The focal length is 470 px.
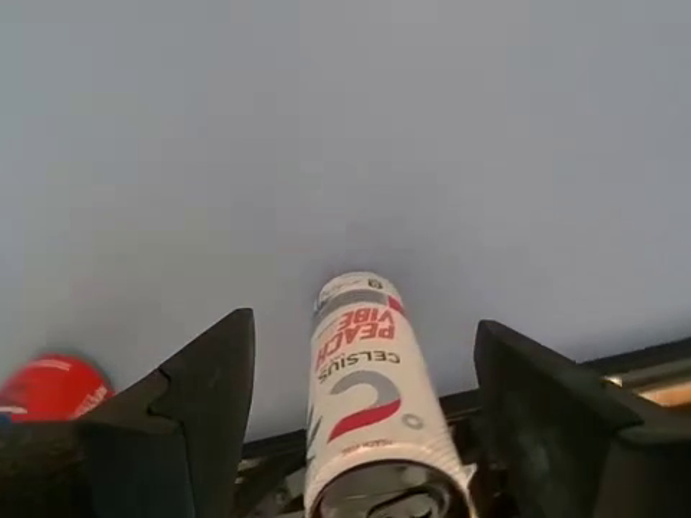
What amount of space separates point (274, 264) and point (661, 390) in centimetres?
24.5

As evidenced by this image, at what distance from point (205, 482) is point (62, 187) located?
0.232 meters

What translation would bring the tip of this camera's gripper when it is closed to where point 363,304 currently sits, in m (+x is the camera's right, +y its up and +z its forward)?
(0.002, -0.004, 0.126)

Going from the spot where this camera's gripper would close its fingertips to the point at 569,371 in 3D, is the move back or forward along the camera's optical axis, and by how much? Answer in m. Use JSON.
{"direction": "back", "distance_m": 0.030}

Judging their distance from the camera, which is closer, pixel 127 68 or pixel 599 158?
pixel 127 68

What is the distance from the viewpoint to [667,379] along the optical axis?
0.286m

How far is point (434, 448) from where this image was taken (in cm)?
15.3

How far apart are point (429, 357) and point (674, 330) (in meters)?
0.153

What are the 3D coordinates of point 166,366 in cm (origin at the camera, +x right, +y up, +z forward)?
(-3.0, -1.8, 7.6)

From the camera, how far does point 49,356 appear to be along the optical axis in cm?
27.6

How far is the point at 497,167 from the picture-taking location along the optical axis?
0.841 feet

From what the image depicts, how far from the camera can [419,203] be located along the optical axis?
0.856 ft

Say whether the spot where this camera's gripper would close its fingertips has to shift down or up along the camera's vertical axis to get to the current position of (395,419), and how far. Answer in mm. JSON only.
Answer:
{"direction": "down", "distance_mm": 36}

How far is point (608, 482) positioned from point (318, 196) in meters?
0.209

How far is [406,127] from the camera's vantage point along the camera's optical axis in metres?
0.247

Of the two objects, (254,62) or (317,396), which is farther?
(254,62)

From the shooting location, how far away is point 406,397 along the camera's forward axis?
17.1cm

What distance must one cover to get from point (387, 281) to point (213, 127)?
5.03 inches

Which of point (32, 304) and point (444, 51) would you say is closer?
point (444, 51)

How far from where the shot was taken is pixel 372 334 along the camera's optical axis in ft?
0.681

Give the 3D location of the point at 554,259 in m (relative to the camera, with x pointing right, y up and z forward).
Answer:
(0.122, 0.000, 0.276)

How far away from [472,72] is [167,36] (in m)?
0.154

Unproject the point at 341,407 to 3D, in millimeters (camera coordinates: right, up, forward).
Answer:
(-1, -54, 169)

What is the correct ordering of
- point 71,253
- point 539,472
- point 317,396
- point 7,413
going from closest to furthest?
point 539,472 < point 317,396 < point 7,413 < point 71,253

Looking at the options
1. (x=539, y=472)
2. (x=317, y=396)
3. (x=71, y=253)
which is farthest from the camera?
(x=71, y=253)

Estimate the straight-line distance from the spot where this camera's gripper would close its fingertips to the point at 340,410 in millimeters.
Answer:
69

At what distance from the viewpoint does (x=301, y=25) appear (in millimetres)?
229
